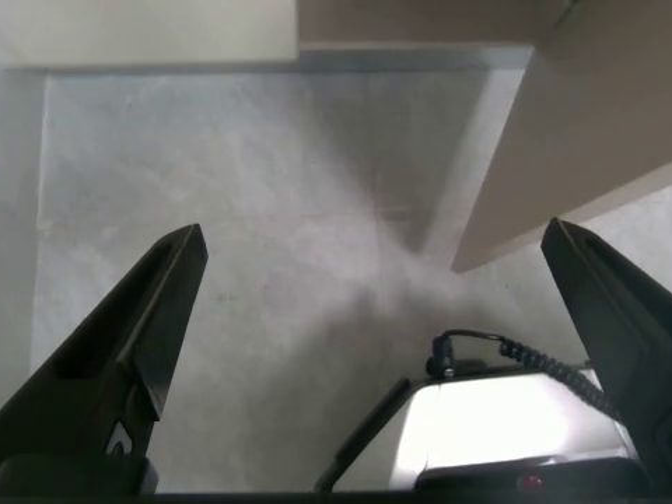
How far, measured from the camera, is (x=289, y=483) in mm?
675

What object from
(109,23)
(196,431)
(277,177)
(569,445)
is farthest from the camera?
(277,177)

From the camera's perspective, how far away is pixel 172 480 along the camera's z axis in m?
0.670

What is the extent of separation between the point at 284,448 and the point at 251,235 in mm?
341

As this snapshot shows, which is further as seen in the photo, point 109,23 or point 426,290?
point 426,290

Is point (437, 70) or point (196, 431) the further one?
point (437, 70)

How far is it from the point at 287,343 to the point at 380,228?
243mm

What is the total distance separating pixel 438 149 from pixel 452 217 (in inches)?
5.09

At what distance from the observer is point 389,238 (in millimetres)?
765

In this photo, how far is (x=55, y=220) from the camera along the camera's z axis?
74.5 centimetres

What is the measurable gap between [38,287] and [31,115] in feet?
0.912

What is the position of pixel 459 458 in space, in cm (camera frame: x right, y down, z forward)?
(12.8, 21.4, 46.0)

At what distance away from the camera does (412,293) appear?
29.25 inches

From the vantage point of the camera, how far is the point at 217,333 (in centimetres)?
72.2

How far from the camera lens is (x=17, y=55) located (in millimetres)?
647

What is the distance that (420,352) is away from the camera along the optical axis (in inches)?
28.31

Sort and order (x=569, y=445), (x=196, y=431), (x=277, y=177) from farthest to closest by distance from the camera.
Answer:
(x=277, y=177) > (x=196, y=431) > (x=569, y=445)

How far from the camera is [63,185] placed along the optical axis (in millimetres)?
757

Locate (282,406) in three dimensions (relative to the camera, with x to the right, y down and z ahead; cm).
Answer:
(-8.3, 24.1, 69.9)

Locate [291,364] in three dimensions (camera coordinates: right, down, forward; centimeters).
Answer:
(-6.9, 17.9, 71.4)

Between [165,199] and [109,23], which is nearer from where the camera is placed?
[109,23]

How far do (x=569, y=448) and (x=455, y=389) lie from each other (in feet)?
0.457

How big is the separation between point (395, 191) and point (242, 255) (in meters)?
0.281
